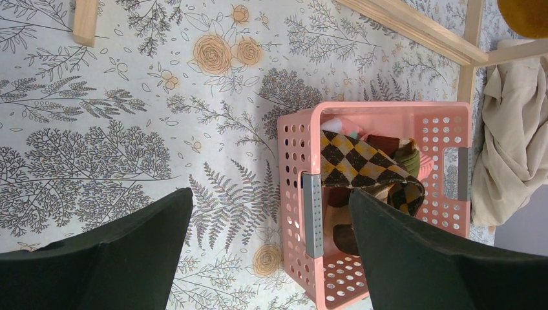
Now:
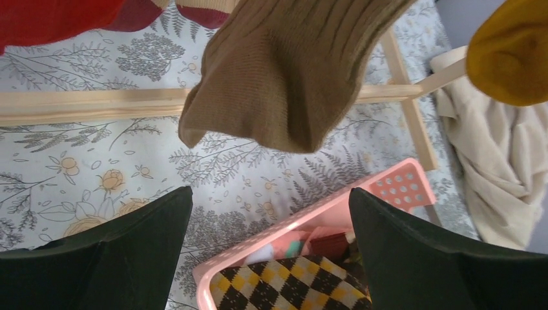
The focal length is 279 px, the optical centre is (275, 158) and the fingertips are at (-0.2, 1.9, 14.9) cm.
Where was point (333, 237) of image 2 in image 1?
[389, 138]
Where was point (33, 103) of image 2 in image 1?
out of view
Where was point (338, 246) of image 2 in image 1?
[390, 146]
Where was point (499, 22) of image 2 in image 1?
out of view
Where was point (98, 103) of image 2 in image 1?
out of view
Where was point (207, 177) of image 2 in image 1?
[306, 50]
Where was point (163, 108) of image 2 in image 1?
out of view
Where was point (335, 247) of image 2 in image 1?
[387, 146]
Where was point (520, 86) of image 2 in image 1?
out of view
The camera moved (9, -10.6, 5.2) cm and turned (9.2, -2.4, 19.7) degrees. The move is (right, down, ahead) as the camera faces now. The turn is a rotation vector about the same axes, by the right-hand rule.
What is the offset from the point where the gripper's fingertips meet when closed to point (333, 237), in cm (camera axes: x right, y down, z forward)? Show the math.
In image 1: (389, 138)
Lens distortion: small
With the camera's turn undone = (389, 138) rotated by (-9.2, 2.4, -19.7) degrees = (396, 142)
Disparity in y = 142 - 237 = -95 px
Pixels from centre = 142 - 158 = -16 px
Depth = (focal length * move down - pixels from centre * move ahead) / disparity = (279 * (-10.6) - (-16) * 5.2) / (-95) = (-2957.4 - (-83.2)) / (-95) = -2874.2 / (-95) = 30.3 cm
Right of the camera ~ 6.4 cm
Down from the camera ~ 8.7 cm
Offset = (right, down, depth) - fingertips = (6.4, 8.7, 30.3) - (-0.2, 1.9, 14.9) = (6.6, 6.8, 15.4) cm
Between the fingers? no
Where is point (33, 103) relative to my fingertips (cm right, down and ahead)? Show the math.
In image 1: out of view, so can't triangulate
Depth ~ 21.1 cm
Right of the camera ~ -18.6 cm
Down from the camera ~ -4.2 cm
Offset = (right, down, depth) - fingertips = (-18.6, -4.2, 21.1) - (-0.2, 1.9, 14.9) = (-18.4, -6.1, 6.2) cm
Between the fingers? no
